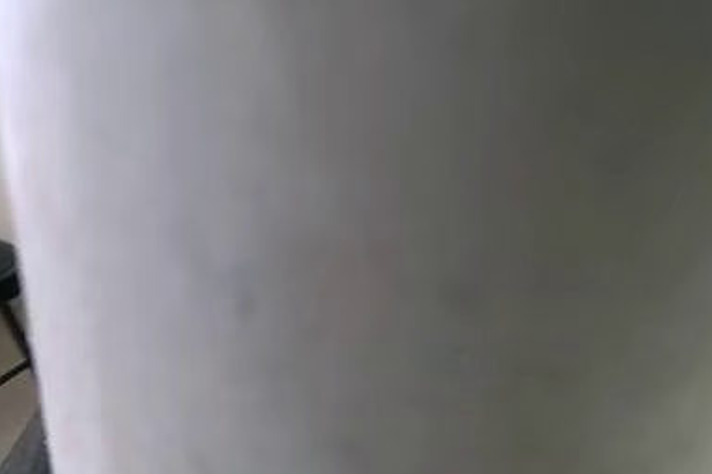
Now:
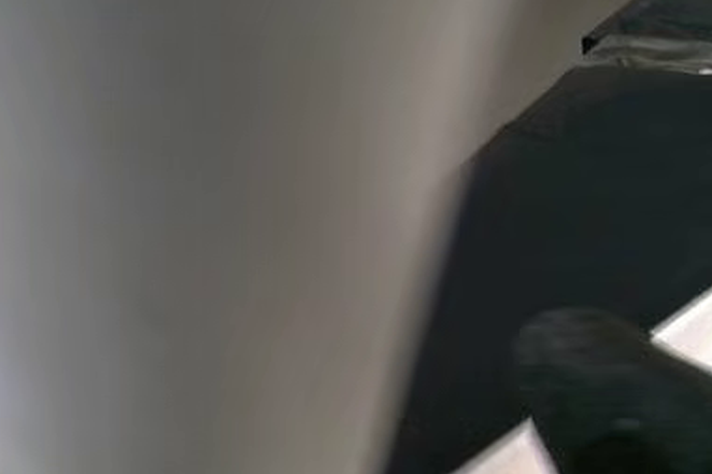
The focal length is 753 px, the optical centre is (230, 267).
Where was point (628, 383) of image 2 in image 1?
on the gripper
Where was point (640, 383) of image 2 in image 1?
on the gripper
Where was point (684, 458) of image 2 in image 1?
on the gripper
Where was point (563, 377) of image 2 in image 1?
on the gripper
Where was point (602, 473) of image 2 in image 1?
on the gripper
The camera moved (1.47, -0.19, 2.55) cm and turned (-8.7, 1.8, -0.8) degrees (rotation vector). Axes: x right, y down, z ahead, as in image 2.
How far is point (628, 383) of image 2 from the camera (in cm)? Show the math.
Match in image 1: it moves with the camera, so can't triangulate
Estimated depth ≈ 7.7 cm
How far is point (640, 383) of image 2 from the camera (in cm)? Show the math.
Match in image 1: it moves with the camera, so can't triangulate
Estimated depth ≈ 7.5 cm
